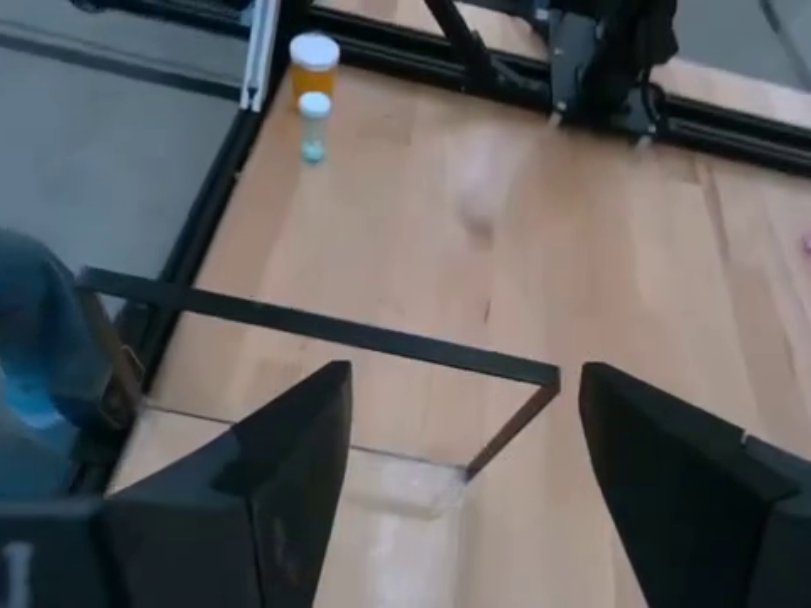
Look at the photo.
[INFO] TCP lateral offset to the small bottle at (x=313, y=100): left by 9.7cm
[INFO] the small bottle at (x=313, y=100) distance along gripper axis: 41.2cm
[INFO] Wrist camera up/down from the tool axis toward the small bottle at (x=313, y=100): up
